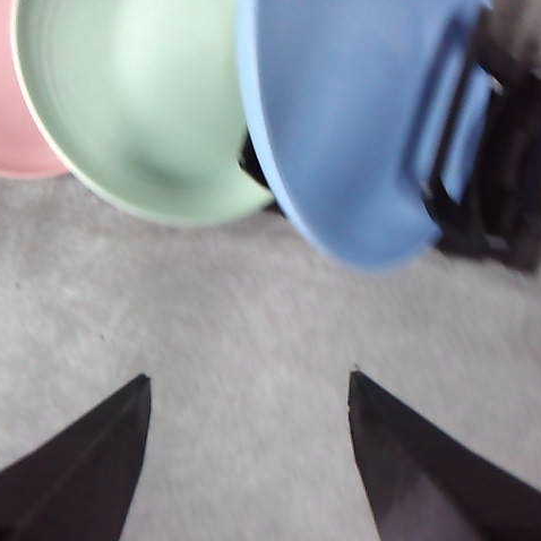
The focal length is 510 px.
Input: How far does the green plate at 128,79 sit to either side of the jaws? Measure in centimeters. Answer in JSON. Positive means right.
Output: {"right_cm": -7.5}
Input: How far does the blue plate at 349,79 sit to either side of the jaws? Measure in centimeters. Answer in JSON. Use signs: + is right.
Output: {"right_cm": 4.7}
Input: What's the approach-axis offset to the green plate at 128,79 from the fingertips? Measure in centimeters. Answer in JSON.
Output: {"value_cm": 24.1}
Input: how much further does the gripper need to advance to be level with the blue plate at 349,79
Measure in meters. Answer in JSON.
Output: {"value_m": 0.150}
